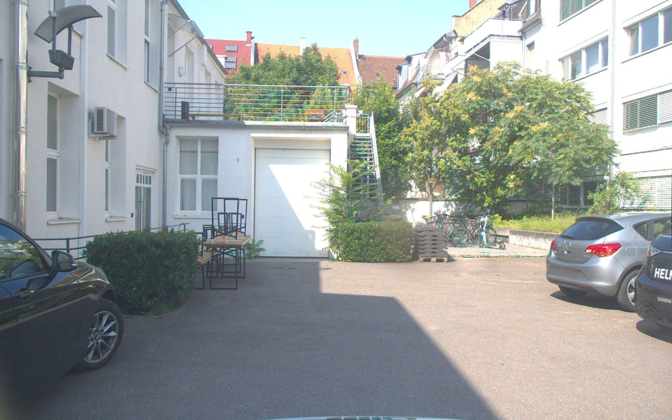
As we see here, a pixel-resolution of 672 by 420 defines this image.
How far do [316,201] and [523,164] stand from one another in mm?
12572

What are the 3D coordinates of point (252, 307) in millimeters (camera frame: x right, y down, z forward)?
(-1295, 1404, 8234)

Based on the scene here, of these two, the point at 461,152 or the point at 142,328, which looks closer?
the point at 142,328

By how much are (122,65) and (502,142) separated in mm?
15679

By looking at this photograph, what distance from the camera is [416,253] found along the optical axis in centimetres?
1720

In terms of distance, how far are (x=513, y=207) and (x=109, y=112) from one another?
22.4 meters

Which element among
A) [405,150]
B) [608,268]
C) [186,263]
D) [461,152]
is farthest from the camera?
[405,150]

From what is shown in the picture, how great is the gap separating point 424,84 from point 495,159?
4.30m

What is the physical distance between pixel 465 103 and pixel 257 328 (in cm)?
2083

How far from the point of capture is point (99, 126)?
465 inches

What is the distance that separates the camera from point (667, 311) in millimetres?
6766

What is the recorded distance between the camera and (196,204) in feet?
58.7

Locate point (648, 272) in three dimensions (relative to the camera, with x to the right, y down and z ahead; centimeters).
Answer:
(390, 79, 717)

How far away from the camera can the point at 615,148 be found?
21.1 metres

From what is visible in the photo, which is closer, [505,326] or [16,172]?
[505,326]

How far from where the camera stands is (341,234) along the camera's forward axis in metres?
16.0

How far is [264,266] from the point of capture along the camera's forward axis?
45.4ft

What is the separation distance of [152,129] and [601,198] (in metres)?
16.4

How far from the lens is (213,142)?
59.5 ft

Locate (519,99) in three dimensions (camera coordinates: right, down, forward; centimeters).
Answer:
(856, -488, 2716)

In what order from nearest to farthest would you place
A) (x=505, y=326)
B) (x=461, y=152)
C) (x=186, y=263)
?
1. (x=505, y=326)
2. (x=186, y=263)
3. (x=461, y=152)

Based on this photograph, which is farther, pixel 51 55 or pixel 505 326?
pixel 51 55

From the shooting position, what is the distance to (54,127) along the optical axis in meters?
11.4
